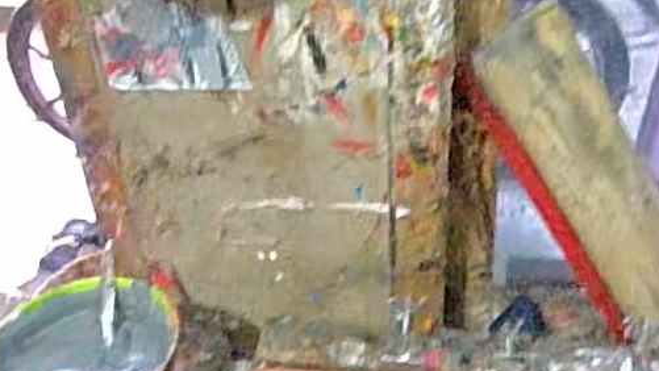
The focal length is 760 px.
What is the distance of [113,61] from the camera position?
2.369 ft

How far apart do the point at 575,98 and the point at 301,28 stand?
0.278 m

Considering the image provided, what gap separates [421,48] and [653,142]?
1538mm

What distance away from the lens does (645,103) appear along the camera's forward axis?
1.999m

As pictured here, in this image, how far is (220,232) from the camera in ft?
2.682

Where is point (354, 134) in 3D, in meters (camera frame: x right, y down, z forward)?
(0.024, -0.049, 0.738)

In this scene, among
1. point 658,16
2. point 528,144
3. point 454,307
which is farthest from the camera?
point 658,16

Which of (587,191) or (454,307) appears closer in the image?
(587,191)

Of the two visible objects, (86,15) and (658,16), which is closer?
(86,15)

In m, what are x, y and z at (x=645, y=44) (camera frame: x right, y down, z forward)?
(0.798, -0.358, 1.962)

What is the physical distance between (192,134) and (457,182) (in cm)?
28.1

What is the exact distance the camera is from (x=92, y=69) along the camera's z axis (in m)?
0.734

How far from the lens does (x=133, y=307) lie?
72.8 centimetres

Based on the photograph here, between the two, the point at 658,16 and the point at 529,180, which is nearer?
the point at 529,180

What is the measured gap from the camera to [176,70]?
71.8 centimetres

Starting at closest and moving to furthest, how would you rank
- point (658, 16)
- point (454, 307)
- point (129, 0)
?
point (129, 0) → point (454, 307) → point (658, 16)

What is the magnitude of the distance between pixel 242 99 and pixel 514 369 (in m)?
0.349

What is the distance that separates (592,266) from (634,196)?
0.086 m

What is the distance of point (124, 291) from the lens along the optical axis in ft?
2.410

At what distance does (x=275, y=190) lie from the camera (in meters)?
0.785

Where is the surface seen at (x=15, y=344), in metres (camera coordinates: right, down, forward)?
(-0.283, 0.143, 0.670)

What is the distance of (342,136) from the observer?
0.739 metres

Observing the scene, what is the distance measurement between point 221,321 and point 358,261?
0.158 m
